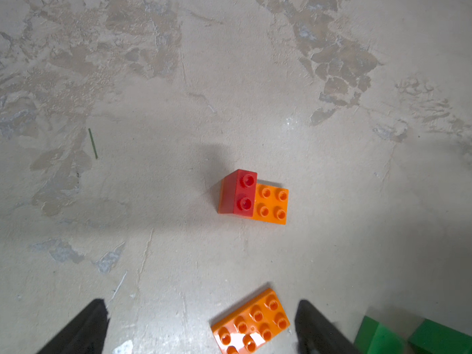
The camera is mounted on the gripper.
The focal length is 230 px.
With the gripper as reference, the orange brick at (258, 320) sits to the right.
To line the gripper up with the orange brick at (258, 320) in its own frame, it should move 47mm right and 93mm down.
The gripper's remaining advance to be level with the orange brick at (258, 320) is 59mm.
